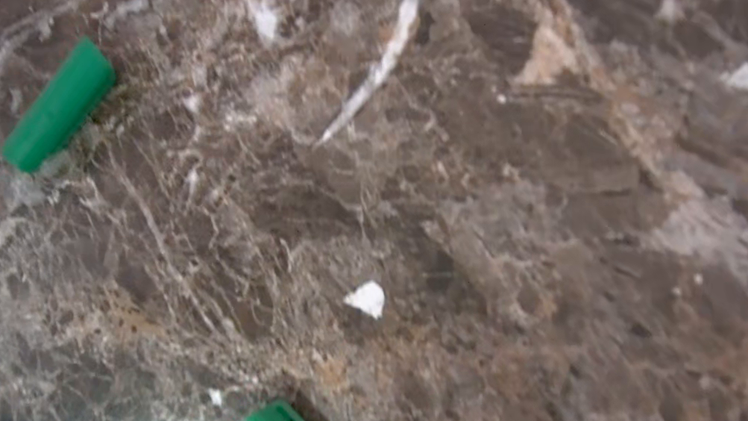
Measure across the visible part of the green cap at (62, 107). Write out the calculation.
Real size ≈ 4.1 cm
Edges: (17, 168), (102, 55)
Apparent size = √((102 − 17)² + (168 − 55)²) = 141 px
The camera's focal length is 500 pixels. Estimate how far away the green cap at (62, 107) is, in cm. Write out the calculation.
Depth = focal length × real size / apparent size = 500 × 4.1 / 141 = 14.5 cm
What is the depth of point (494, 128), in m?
0.13
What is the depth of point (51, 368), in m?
0.16
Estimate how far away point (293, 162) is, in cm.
14.4
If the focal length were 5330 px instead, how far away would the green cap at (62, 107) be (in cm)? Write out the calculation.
Depth = focal length × real size / apparent size = 5330 × 4.1 / 141 = 155.0 cm
